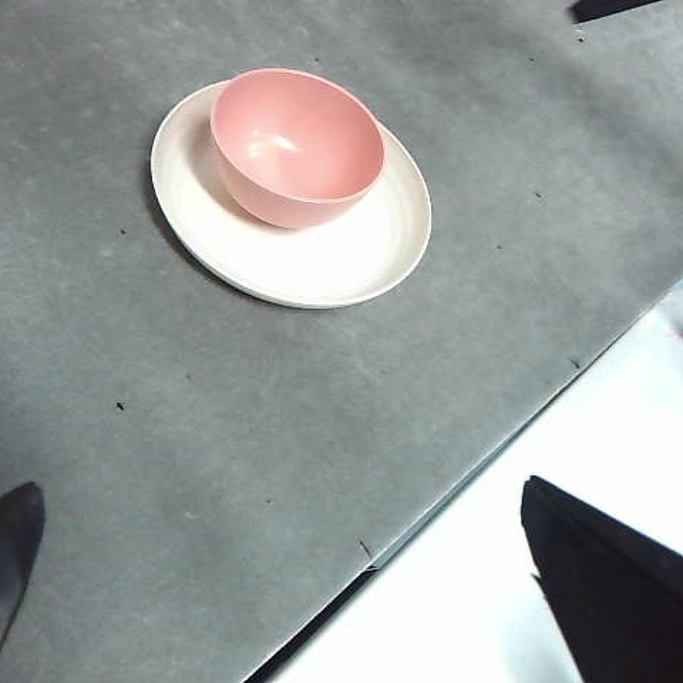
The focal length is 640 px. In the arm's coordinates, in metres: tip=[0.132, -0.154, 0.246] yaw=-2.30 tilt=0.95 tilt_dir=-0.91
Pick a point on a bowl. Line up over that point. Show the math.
Bowl: pixel (295, 145)
Where the gripper would land: (176, 657)
Error right in the picture ≈ 0.057 m
Error up in the picture ≈ 0.345 m
Picture right, in the arm's axes = (cos(yaw), sin(yaw)) = (cos(-2.30), sin(-2.30)) = (-0.666, -0.746)
Picture up, in the arm's axes = (-sin(yaw), cos(yaw)) = (0.746, -0.666)
Move = error right × picture right + error up × picture up = 0.057 × (-0.666, -0.746) + 0.345 × (0.746, -0.666) = (0.219, -0.272) m
Goal = tip + move = (0.132, -0.154) + (0.219, -0.272) = (0.351, -0.426) m
Distance to move = √(0.219² + (-0.272)²) = 0.349 m
Lined up to begin with (within 0.02 m)? 0.349 ≥ 0.02, so no
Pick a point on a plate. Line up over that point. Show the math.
Plate: pixel (367, 248)
Where the gripper would land: (176, 657)
Error right in the picture ≈ 0.113 m
Error up in the picture ≈ 0.264 m
Picture right, in the arm's axes = (cos(yaw), sin(yaw)) = (cos(-2.30), sin(-2.30)) = (-0.666, -0.746)
Picture up, in the arm's axes = (-sin(yaw), cos(yaw)) = (0.746, -0.666)
Move = error right × picture right + error up × picture up = 0.113 × (-0.666, -0.746) + 0.264 × (0.746, -0.666) = (0.122, -0.260) m
Goal = tip + move = (0.132, -0.154) + (0.122, -0.260) = (0.254, -0.414) m
Distance to move = √(0.122² + (-0.260)²) = 0.287 m
Lined up to begin with (within 0.02 m)? 0.287 ≥ 0.02, so no
